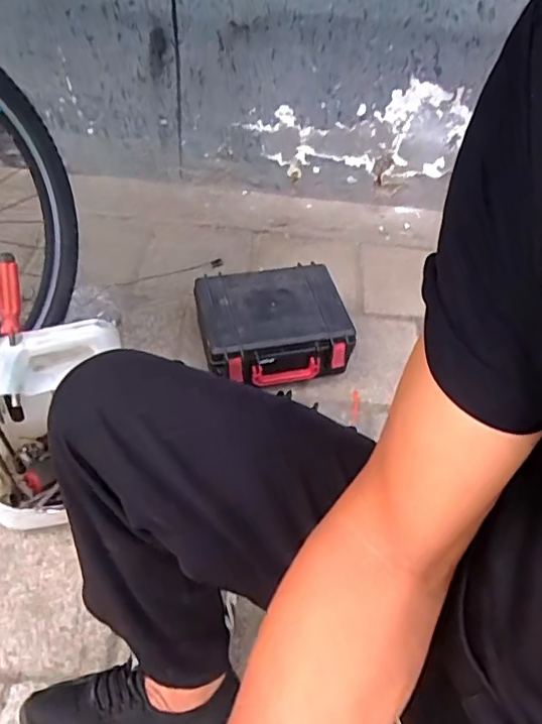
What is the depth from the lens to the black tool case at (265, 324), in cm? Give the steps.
Edges: (198, 324), (354, 326)
Physical size across the view ≈ 30.5 cm
Apparent size = sqrt((354 - 198)^2 + (326 - 324)^2) = 156 px
Focal length ≈ 570 px
Distance from the camera = focal length * physical size / apparent size = 570 * 30.5 / 156 = 111.4 cm
